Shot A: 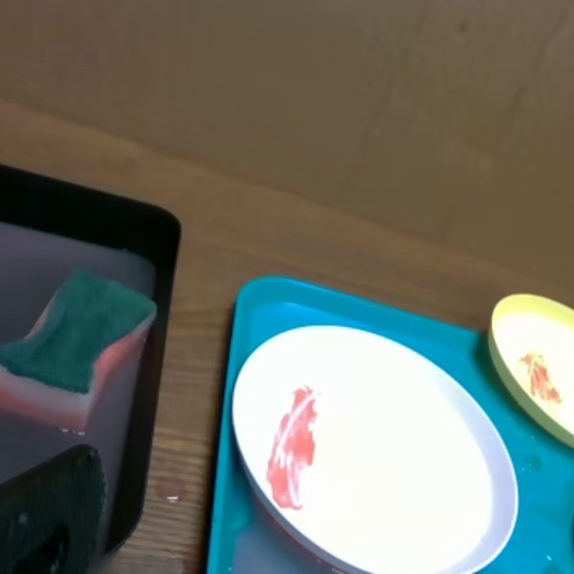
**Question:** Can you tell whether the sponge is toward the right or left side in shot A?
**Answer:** left

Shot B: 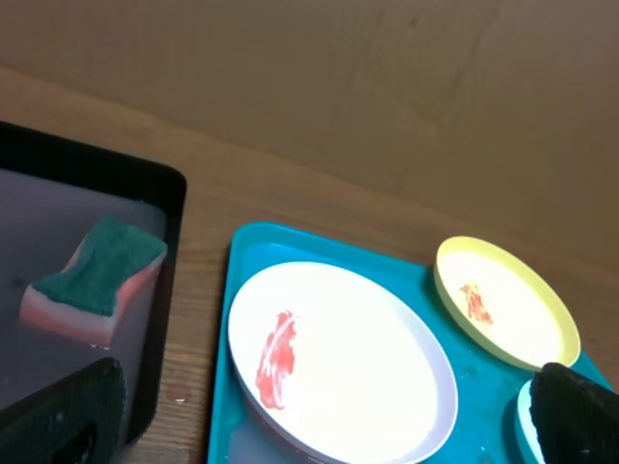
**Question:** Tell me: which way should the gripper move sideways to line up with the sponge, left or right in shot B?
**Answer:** left

